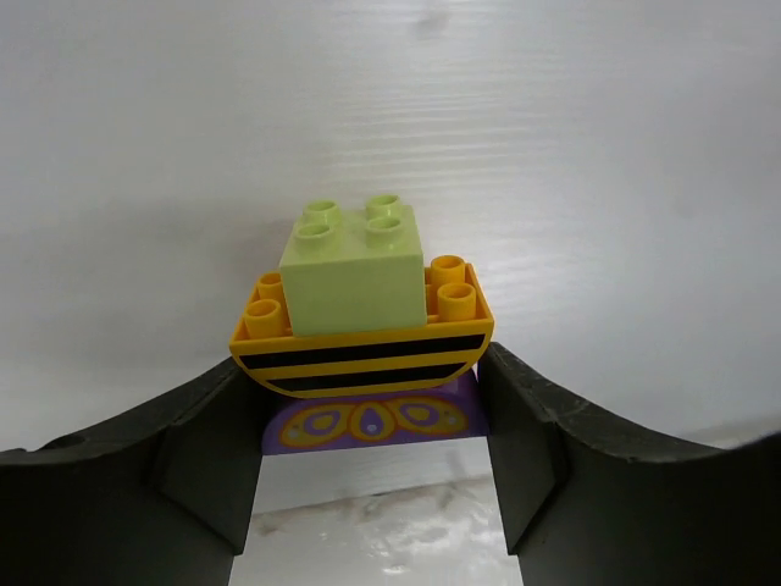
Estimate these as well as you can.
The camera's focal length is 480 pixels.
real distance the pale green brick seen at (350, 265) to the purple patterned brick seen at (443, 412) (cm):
4.9
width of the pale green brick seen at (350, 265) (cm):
3.2
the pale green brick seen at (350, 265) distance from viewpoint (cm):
10.5
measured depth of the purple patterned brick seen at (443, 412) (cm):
12.7
